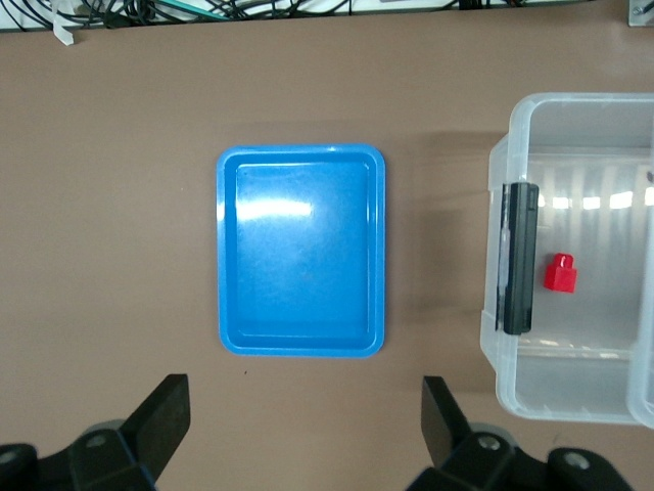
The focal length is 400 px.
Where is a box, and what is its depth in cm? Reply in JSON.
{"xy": [575, 362], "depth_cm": 60.6}
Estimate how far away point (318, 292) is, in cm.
64.7
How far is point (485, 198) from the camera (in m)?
0.622
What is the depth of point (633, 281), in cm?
61.5
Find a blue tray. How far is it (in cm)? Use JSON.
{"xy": [300, 207], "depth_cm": 64.1}
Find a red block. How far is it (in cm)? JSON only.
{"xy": [559, 275], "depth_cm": 58.3}
